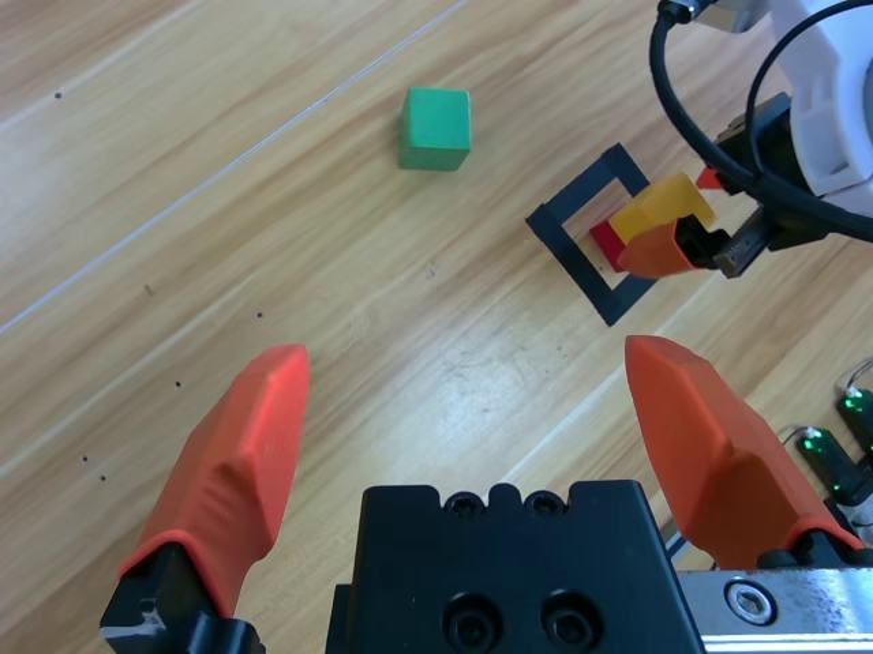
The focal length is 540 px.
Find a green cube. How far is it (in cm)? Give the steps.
Pixel: (434, 123)
Edge pixels: (435, 169), (438, 89)
Apparent size = sqrt((438 - 435)**2 + (169 - 89)**2) = 80 px
Real size ~ 5.1 cm
Depth = focal length * real size / apparent size = 540 * 5.1 / 80 = 34.4 cm
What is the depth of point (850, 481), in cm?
42.2
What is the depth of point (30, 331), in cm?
32.6
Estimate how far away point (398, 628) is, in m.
0.060
